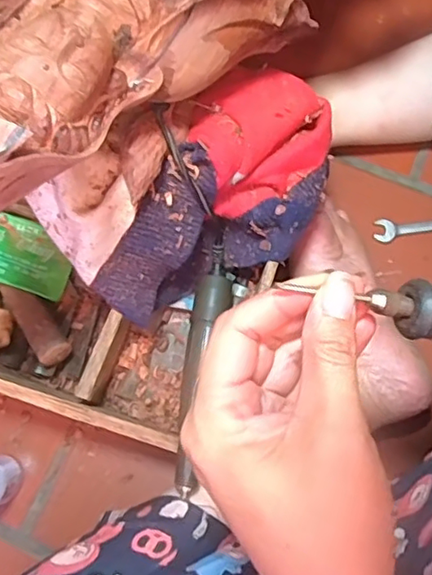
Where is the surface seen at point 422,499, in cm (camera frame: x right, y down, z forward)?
(12.2, 12.3, 35.7)

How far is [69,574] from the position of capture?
1.175 feet

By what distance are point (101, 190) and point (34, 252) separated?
133 millimetres

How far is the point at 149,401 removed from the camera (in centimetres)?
44.5

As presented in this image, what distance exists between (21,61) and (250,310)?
0.485ft

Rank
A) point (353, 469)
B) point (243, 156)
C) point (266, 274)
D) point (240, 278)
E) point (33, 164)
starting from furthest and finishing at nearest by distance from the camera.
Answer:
point (240, 278)
point (266, 274)
point (243, 156)
point (33, 164)
point (353, 469)

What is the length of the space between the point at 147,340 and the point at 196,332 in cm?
5.5

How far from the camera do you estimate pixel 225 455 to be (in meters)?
0.209

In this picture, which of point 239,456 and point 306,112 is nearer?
point 239,456

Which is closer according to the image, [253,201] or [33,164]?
[33,164]

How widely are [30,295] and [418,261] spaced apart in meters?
0.335

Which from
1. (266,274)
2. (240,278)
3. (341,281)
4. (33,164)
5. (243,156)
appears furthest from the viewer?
(240,278)

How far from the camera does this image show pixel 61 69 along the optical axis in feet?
0.821

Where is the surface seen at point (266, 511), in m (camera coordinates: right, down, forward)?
(0.017, 0.074, 0.202)

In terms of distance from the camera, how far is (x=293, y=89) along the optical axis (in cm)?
37.9

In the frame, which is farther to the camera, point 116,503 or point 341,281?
point 116,503

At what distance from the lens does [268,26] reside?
317mm

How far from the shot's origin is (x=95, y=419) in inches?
15.75

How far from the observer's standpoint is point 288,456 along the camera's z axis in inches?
8.01

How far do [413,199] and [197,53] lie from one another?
0.307 meters

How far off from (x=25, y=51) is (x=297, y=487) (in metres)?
0.209

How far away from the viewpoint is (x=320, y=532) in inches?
7.72

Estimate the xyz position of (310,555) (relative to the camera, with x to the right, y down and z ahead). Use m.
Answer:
(0.030, 0.085, 0.197)
